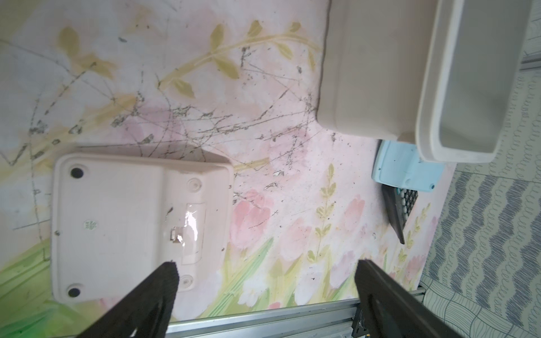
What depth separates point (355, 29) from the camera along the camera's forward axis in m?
0.208

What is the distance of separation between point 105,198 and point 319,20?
0.983 ft

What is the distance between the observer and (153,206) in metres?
0.161

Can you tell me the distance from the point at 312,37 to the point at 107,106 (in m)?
0.241

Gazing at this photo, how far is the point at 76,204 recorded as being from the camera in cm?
14.6

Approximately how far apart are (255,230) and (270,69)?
7.48 inches

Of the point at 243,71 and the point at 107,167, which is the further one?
the point at 243,71

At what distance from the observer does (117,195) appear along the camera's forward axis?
153mm

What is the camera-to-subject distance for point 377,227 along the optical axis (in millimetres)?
413

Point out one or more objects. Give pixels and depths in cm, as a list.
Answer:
- pale calc (117, 222): 15.6 cm

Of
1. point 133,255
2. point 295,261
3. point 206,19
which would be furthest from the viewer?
point 295,261

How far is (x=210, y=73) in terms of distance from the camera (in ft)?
0.636

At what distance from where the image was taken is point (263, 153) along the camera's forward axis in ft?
0.783

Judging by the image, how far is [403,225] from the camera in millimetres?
417

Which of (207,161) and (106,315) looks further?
(207,161)

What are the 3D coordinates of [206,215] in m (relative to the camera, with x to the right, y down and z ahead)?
(-0.058, 0.046, 0.183)

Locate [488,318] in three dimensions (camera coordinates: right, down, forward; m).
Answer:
(0.613, 0.399, 0.526)

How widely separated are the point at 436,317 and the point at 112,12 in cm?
25.5
